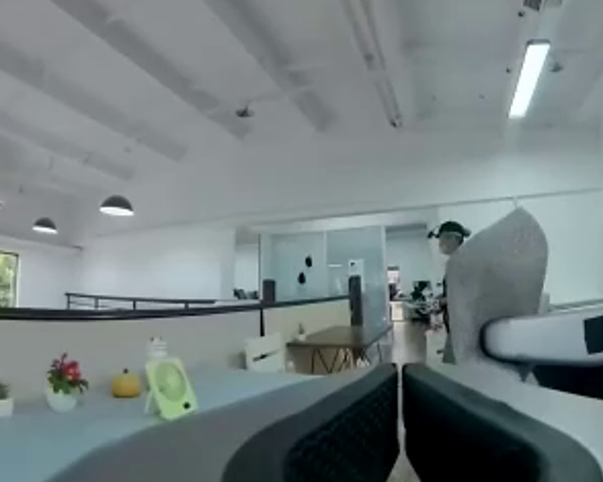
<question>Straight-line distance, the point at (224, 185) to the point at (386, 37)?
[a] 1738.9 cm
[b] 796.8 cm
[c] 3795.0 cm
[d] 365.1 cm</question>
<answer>d</answer>
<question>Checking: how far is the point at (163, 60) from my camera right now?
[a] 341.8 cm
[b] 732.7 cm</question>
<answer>a</answer>
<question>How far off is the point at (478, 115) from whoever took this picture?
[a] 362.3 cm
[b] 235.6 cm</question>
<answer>a</answer>
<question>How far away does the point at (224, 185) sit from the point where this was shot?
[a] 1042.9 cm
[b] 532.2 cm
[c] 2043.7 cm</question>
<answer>b</answer>
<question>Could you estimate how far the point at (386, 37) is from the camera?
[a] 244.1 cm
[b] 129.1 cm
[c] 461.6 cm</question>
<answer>a</answer>
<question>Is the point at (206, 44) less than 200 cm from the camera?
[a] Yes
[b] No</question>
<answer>b</answer>
